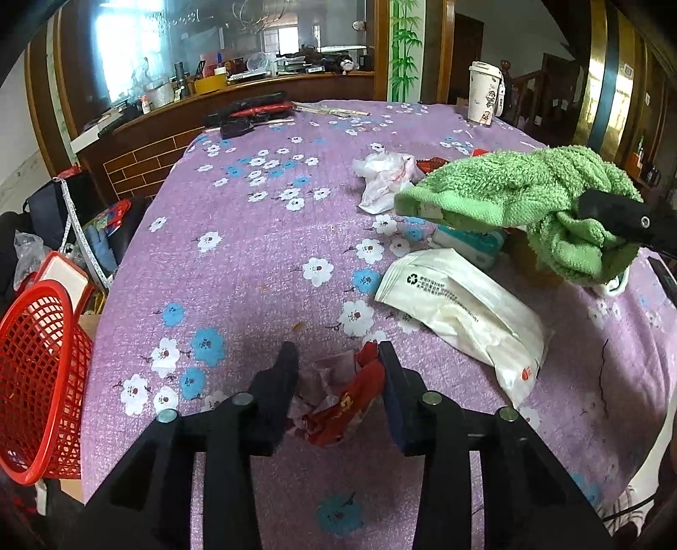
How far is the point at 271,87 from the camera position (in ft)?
2.027

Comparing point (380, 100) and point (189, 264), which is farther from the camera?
point (380, 100)

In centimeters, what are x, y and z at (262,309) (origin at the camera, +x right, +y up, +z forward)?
(-5.0, -1.8, 16.7)

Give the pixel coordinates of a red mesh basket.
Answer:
(38, 381)

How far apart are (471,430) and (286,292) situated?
0.141m

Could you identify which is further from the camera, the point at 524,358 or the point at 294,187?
the point at 294,187

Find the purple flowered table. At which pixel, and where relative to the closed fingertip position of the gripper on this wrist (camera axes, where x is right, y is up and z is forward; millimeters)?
(254, 254), offset (-66, 57, 71)

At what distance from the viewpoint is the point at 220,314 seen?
164 millimetres

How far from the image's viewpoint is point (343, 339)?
152 mm

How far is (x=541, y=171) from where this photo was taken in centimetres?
9.2

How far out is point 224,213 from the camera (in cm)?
24.3

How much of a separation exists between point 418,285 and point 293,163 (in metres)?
0.258

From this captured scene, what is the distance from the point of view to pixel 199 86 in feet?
1.811

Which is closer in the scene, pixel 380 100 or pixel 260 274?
pixel 260 274

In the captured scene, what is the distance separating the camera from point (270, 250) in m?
0.203

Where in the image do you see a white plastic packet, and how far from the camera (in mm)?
(461, 304), 135 mm

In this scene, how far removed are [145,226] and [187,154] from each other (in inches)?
9.01

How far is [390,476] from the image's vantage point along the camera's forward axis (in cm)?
10.0

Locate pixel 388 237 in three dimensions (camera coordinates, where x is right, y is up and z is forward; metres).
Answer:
(0.043, 0.037, 0.212)

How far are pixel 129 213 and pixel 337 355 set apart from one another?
942 mm
